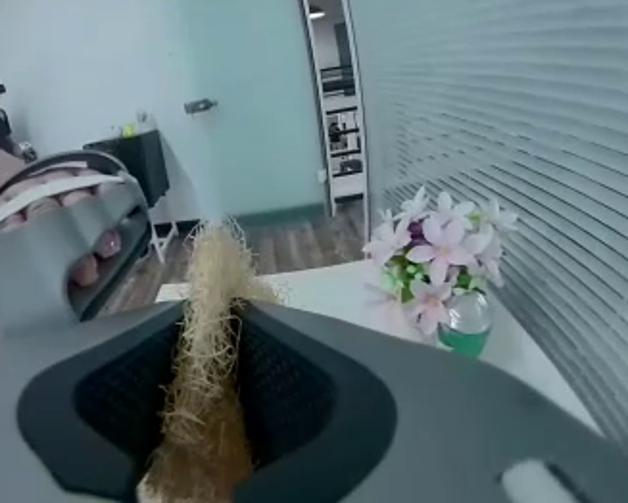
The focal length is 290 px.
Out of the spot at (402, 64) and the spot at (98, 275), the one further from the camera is the spot at (402, 64).
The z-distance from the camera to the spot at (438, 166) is 68 cm.
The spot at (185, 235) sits 211 cm from the camera.
